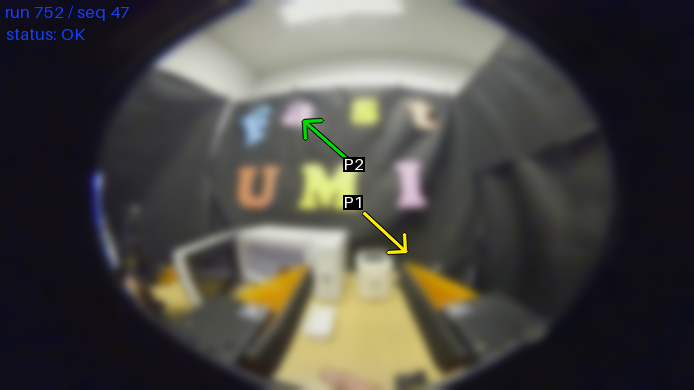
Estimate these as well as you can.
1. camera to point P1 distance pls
905 millimetres
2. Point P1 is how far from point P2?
1162 millimetres
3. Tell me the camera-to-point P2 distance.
1093 millimetres
